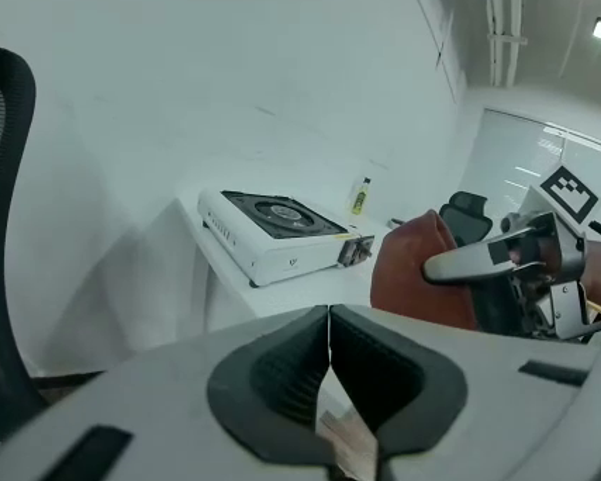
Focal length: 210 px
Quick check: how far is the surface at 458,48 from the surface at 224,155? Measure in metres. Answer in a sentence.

The vector from the surface at 458,48 to the surface at 224,155 has a length of 2.565 m.

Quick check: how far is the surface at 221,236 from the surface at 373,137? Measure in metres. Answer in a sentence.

The vector from the surface at 221,236 to the surface at 373,137 has a length of 0.978 m.

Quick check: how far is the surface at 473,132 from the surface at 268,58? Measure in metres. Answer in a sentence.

The vector from the surface at 473,132 to the surface at 268,58 has a length of 2.849 m.

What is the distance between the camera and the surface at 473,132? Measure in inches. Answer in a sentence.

The camera is separated from the surface at 473,132 by 77.1 in.

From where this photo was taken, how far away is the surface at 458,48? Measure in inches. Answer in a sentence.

The estimated depth of the surface at 458,48 from the camera is 49.7 in.

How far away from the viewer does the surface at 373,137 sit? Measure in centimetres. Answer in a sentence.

In camera coordinates, the surface at 373,137 has a depth of 100.4 cm.

